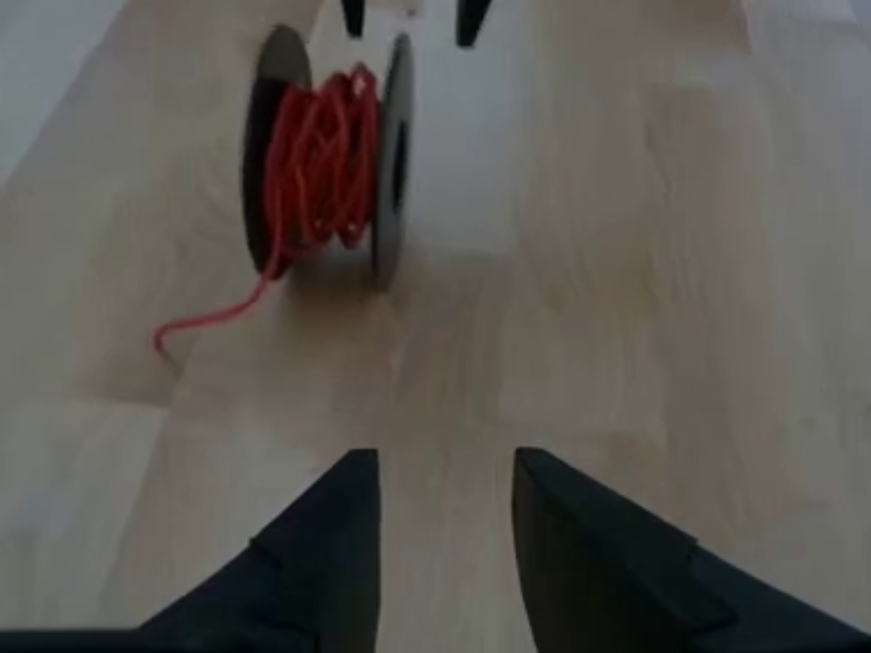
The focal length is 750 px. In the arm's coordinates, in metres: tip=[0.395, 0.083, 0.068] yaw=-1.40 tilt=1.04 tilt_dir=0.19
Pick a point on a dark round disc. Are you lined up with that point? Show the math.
Dark round disc: at (397, 108)
Where the gripper would land if lowered straight down: (433, 634)
Gap right in the picture ≈ -0.006 m
Gap up in the picture ≈ 0.113 m
Picture right, in the arm's axes = (cos(yaw), sin(yaw)) = (cos(-1.40), sin(-1.40)) = (0.170, -0.985)
Picture up, in the arm's axes = (-sin(yaw), cos(yaw)) = (0.985, 0.170)
Move = gap right × picture right + gap up × picture up = -0.006 × (0.170, -0.985) + 0.113 × (0.985, 0.170) = (0.110, 0.025) m
New position = tip + move = (0.395, 0.083) + (0.110, 0.025) = (0.505, 0.108) m
Length of the move = √(0.110² + 0.025²) = 0.113 m
Lined up (within 0.02 m)? 0.113 ≥ 0.02, so no
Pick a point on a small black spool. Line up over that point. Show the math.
Small black spool: at (285, 69)
Where the gripper would land if lowered straight down: (433, 634)
Gap right in the picture ≈ -0.035 m
Gap up in the picture ≈ 0.123 m
Picture right, in the arm's axes = (cos(yaw), sin(yaw)) = (cos(-1.40), sin(-1.40)) = (0.170, -0.985)
Picture up, in the arm's axes = (-sin(yaw), cos(yaw)) = (0.985, 0.170)
Move = gap right × picture right + gap up × picture up = -0.035 × (0.170, -0.985) + 0.123 × (0.985, 0.170) = (0.115, 0.055) m
New position = tip + move = (0.395, 0.083) + (0.115, 0.055) = (0.510, 0.138) m
Length of the move = √(0.115² + 0.055²) = 0.127 m
Lined up already (within 0.02 m)? 0.127 ≥ 0.02, so no
